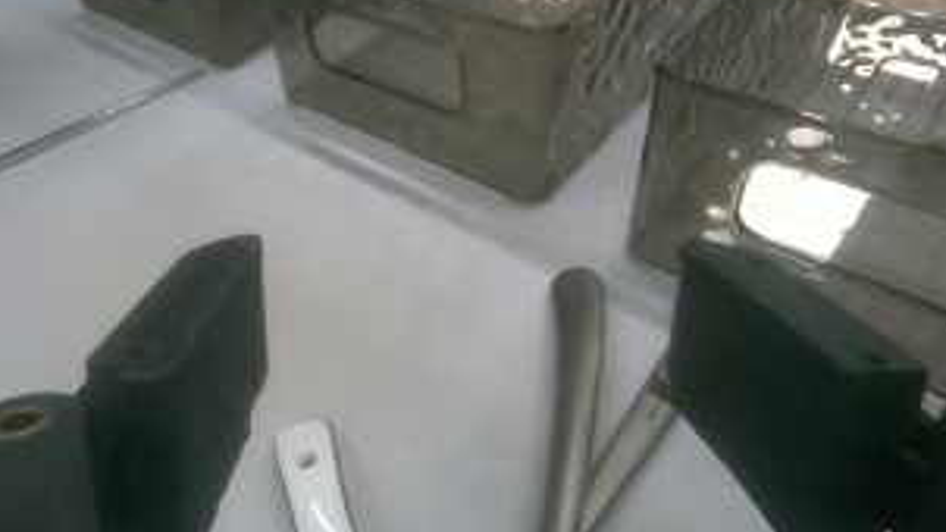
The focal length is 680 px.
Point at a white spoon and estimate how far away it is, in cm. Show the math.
Location: (321, 524)
Endpoints: (295, 528), (349, 512)
Size in pixels = sqrt((349 - 295)^2 + (528 - 512)^2) = 56 px
Actual size ≈ 1.5 cm
Depth = focal length * actual size / size in pixels = 680 * 1.5 / 56 = 18.2 cm
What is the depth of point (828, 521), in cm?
7.2
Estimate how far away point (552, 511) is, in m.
0.178
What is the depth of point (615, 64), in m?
0.272
